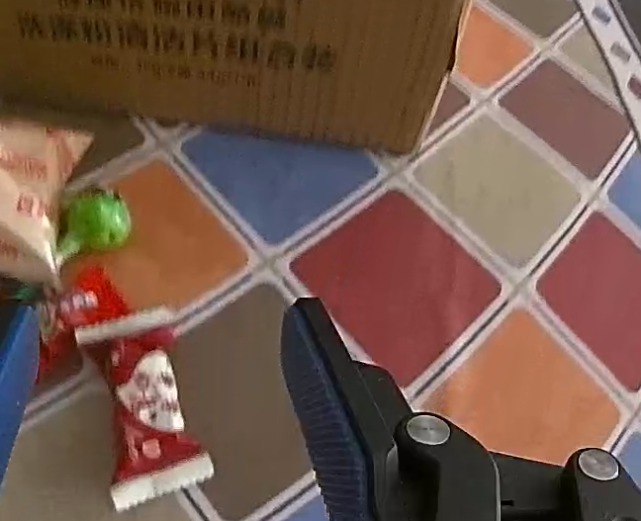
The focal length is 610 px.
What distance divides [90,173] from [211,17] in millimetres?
89

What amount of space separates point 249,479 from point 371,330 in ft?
0.234

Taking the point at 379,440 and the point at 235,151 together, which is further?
the point at 235,151

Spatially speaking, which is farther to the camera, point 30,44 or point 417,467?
point 30,44

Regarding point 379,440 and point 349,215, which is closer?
point 379,440

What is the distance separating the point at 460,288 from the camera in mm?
247

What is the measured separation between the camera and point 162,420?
0.183 m

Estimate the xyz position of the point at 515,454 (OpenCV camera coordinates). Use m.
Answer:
(0.075, 0.073, 0.213)

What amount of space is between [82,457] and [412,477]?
14.5cm

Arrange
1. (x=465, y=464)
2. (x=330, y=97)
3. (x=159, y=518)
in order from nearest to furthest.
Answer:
(x=465, y=464), (x=159, y=518), (x=330, y=97)

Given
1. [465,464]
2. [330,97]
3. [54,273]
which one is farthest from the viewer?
[330,97]

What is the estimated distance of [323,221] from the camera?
253 millimetres

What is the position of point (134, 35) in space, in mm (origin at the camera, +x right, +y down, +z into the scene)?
(-72, -88, 220)

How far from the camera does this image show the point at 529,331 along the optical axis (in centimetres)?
24.0

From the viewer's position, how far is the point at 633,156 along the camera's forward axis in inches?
11.93

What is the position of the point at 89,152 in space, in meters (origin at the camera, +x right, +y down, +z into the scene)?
(-0.102, -0.047, 0.254)

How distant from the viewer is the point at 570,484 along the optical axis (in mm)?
81

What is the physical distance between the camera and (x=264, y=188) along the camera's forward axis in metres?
0.258

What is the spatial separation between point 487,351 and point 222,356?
0.335 ft

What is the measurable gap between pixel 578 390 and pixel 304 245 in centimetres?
12.9

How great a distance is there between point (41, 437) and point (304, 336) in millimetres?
130

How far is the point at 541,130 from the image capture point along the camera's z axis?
0.988ft

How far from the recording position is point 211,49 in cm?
22.5
